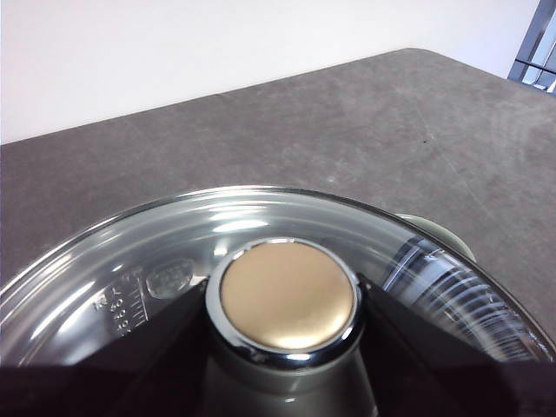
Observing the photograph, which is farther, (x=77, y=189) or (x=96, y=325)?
(x=77, y=189)

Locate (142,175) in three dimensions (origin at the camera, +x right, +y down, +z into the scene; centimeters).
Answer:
(-16.6, -4.0, 46.2)

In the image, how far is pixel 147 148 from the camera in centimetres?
50.6

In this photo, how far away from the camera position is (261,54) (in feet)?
2.179

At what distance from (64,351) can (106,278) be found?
0.036m

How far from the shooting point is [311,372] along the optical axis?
10.6cm

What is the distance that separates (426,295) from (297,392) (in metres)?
0.114

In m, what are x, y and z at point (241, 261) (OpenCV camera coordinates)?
(-0.014, 0.017, 0.127)

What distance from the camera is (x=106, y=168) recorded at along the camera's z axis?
468 millimetres

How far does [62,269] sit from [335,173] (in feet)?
1.190

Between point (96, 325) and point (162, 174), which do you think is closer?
point (96, 325)

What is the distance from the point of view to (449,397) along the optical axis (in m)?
0.075

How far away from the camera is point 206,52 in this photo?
0.600m

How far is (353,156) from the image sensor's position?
20.89 inches

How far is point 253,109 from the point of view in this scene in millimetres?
614

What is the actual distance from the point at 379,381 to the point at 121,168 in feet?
1.411

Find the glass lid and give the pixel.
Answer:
(261, 218)

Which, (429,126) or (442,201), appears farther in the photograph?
(429,126)
